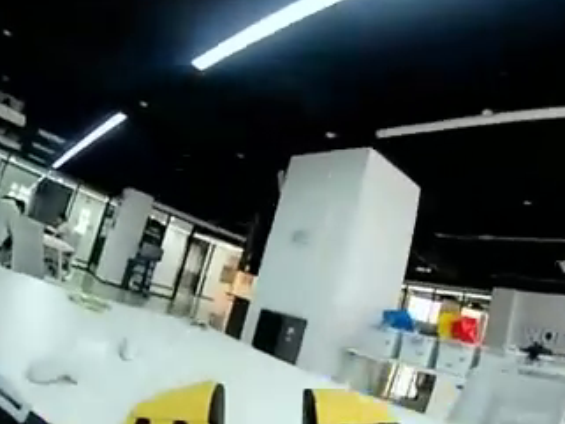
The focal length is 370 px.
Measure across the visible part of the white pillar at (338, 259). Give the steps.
Physical size ≈ 144.0 cm
Edges: (268, 241), (404, 277)
Size in pixels = √((404 - 268)² + (277 - 241)²) = 141 px
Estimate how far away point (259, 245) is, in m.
4.286
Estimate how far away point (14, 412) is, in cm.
19.3
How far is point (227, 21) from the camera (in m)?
2.522
